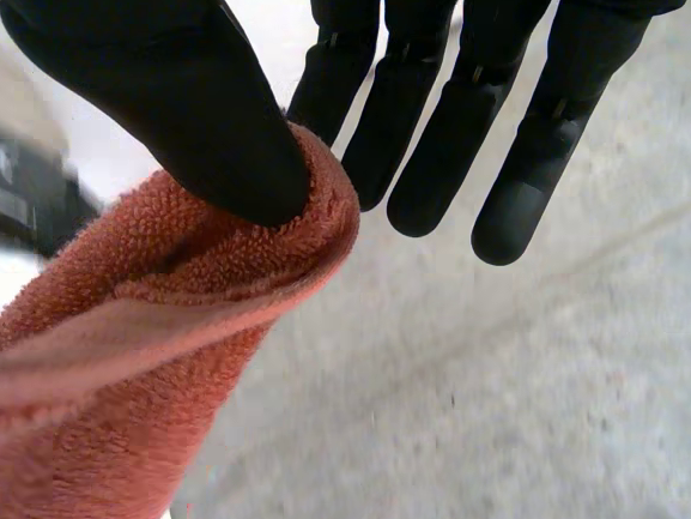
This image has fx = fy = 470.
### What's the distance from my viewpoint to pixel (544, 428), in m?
0.592 m

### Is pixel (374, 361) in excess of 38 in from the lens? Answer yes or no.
No

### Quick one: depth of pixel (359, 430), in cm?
65.4 cm

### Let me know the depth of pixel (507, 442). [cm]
59.7 cm

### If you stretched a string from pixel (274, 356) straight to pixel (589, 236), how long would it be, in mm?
507 mm

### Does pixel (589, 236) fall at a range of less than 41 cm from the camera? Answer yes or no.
No

